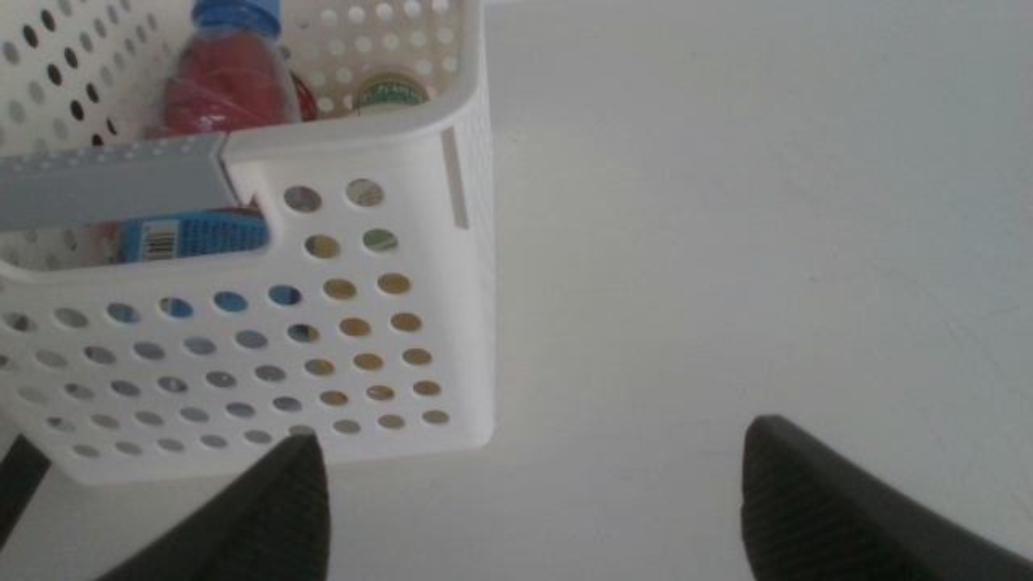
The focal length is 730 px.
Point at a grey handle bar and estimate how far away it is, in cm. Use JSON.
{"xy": [105, 178], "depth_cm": 17.5}
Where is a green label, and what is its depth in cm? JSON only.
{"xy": [388, 92], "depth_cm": 36.4}
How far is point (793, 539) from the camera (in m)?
0.100
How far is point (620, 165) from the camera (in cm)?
39.5
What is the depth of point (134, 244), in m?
0.273
